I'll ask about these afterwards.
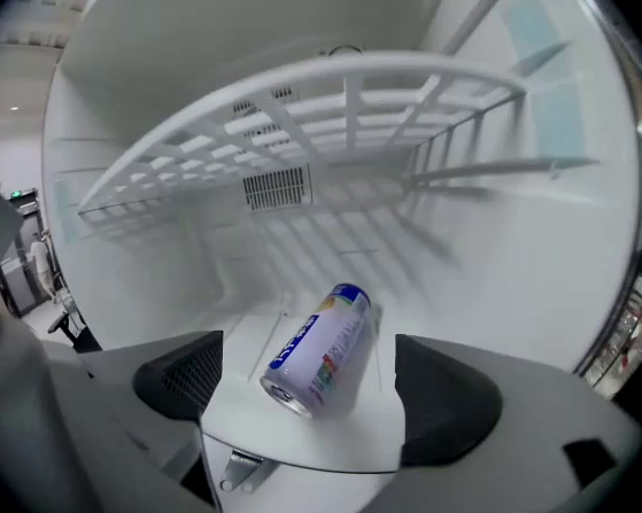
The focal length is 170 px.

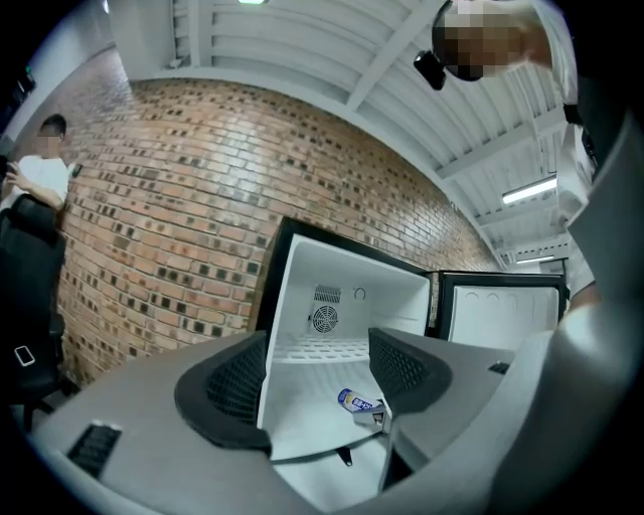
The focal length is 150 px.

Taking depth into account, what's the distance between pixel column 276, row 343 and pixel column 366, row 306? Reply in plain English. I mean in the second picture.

That's roughly 34.3 cm.

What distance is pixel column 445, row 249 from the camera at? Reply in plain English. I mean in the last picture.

It's 132.4 cm away.

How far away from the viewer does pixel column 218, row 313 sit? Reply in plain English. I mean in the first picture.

Depth: 25.9 cm.

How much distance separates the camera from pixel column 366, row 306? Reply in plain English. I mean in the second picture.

That's 51.4 cm.

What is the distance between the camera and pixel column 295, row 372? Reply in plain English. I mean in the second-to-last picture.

Approximately 12.0 cm.

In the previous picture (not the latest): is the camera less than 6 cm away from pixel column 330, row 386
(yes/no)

no

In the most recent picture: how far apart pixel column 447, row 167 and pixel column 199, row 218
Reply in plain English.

271.6 cm

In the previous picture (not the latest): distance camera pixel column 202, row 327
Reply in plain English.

Roughly 22.3 cm from the viewpoint.

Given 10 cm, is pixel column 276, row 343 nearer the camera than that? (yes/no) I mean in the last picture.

no

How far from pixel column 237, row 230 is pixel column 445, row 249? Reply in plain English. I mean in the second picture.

roughly 181.8 cm

